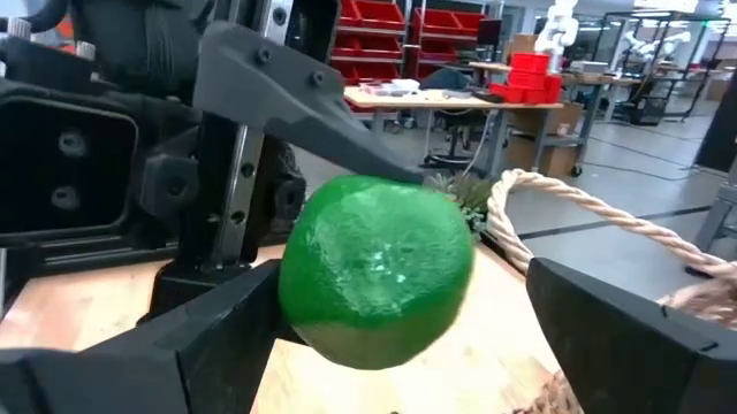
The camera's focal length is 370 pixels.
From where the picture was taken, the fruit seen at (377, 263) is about 8cm away.
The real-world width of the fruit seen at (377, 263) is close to 4cm.
